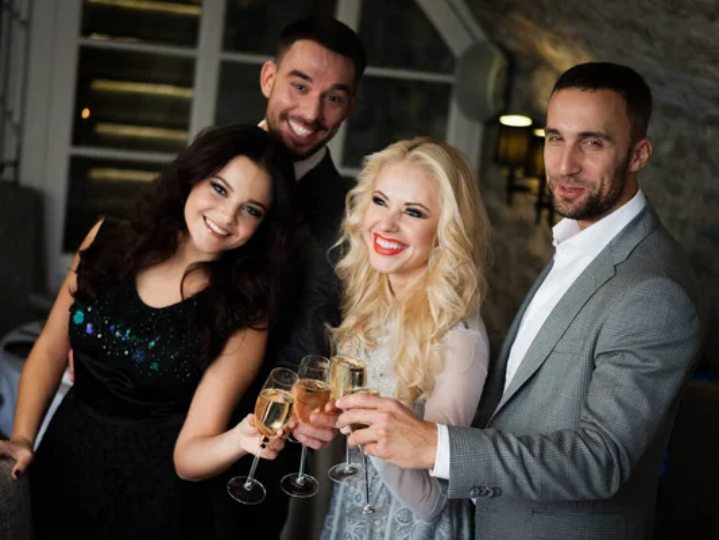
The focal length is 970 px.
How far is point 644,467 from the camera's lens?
7.05 ft

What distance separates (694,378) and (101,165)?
136 inches

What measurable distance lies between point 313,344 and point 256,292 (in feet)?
0.73

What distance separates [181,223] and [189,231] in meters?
0.06

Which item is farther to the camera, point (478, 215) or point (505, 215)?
point (505, 215)

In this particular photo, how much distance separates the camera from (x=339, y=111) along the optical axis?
10.0ft

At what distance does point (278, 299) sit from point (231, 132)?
1.48 feet

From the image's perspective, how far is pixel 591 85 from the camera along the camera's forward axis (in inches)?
86.5

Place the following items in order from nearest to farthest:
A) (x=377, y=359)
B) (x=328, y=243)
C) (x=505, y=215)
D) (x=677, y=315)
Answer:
(x=677, y=315), (x=377, y=359), (x=328, y=243), (x=505, y=215)

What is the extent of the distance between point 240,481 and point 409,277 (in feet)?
2.18

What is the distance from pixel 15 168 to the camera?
5.42 meters

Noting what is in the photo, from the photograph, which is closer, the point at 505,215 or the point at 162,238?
the point at 162,238

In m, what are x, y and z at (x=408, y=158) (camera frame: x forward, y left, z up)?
(2.45, -0.12, 0.28)

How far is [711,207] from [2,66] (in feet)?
12.6

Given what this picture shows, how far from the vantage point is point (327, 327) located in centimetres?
264

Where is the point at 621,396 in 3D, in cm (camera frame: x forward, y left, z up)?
(193, -52, -25)

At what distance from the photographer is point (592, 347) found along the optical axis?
6.64ft

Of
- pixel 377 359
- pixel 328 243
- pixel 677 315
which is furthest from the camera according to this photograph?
pixel 328 243

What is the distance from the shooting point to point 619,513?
7.04 ft

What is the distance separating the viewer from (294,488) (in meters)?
2.32

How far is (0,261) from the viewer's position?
505 cm

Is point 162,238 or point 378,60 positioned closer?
point 162,238

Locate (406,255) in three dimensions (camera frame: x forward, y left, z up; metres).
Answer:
(2.41, -0.12, 0.04)
